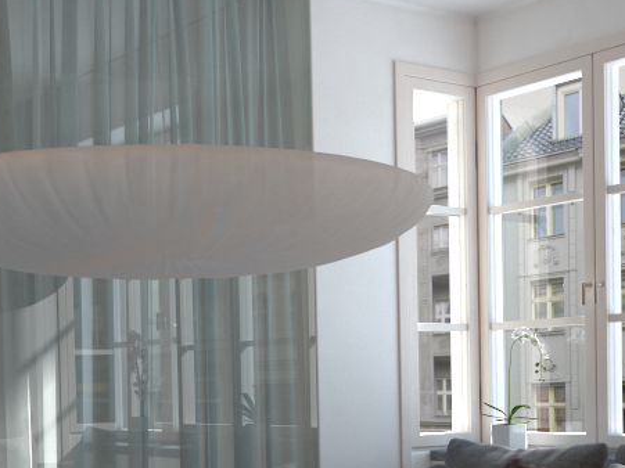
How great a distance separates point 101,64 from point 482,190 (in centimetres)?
194

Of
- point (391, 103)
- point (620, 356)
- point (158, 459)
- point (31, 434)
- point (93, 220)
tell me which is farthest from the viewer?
point (620, 356)

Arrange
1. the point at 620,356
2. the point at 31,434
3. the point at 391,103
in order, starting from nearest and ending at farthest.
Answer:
the point at 31,434 → the point at 391,103 → the point at 620,356

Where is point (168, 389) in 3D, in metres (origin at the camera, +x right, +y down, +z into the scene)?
(-0.56, 0.60, 4.69)

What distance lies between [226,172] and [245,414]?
230 cm

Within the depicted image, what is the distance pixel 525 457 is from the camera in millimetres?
4614

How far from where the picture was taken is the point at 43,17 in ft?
15.0

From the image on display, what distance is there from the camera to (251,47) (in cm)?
511

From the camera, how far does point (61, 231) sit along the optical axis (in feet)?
9.52

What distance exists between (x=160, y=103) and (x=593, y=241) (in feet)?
6.16

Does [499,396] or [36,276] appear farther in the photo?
[499,396]

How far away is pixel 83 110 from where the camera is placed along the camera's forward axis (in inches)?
182

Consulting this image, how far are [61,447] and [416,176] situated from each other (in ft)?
6.41

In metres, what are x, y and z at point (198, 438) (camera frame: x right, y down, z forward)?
(-0.45, 0.80, 4.74)

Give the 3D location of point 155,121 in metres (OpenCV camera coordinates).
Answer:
(-0.60, -0.42, 4.80)

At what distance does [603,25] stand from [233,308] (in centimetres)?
193

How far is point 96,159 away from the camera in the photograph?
107 inches

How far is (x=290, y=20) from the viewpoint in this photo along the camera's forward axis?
5240mm

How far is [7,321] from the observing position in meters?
4.33

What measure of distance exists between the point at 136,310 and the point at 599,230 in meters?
1.96

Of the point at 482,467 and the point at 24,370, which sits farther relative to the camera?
the point at 482,467

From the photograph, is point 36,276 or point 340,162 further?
point 36,276

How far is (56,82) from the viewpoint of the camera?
15.0ft
